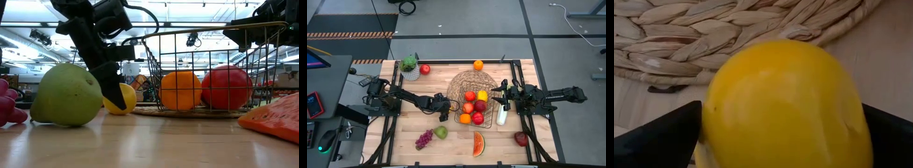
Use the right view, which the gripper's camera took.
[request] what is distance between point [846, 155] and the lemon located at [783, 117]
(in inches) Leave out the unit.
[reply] 1.1
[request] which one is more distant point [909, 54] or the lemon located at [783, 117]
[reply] point [909, 54]
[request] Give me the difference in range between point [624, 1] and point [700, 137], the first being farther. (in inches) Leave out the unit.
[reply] 2.1
